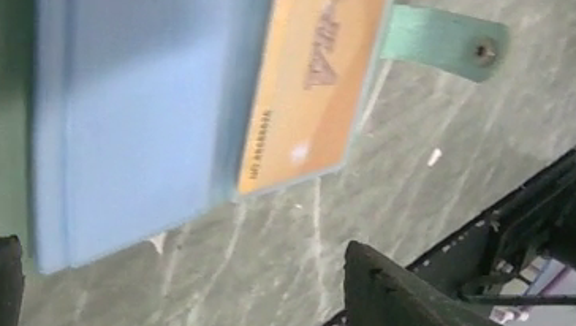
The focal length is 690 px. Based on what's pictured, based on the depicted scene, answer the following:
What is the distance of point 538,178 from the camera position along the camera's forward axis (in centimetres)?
49.6

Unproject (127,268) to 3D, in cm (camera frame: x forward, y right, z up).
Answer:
(22.2, -5.3, -3.5)

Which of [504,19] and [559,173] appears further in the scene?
[559,173]

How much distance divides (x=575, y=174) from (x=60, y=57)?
0.462 m

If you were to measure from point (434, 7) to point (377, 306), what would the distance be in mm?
196

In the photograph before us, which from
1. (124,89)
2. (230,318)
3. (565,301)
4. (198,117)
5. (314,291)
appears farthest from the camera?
(565,301)

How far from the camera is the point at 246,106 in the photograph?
212mm

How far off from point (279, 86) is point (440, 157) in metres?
0.169

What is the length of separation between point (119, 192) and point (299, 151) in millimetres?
75

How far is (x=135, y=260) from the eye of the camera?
0.731ft

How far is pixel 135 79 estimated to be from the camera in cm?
17.3

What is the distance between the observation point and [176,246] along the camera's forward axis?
0.235 m

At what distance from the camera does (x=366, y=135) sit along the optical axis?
0.296 metres

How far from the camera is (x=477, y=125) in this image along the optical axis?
37.7 cm

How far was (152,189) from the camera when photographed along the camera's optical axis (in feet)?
0.642

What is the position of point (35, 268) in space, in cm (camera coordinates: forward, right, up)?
(17.8, -6.8, -2.9)

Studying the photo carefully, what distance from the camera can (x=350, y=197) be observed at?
0.311 metres

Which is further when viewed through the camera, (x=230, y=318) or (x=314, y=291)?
(x=314, y=291)

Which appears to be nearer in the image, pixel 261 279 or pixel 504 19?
pixel 261 279

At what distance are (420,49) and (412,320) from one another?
183 mm

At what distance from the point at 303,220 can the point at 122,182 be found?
0.390 ft

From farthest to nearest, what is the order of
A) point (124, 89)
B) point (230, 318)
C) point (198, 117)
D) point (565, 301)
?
point (565, 301), point (230, 318), point (198, 117), point (124, 89)

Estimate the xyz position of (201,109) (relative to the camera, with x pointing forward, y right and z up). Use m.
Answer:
(0.197, -0.025, 0.015)
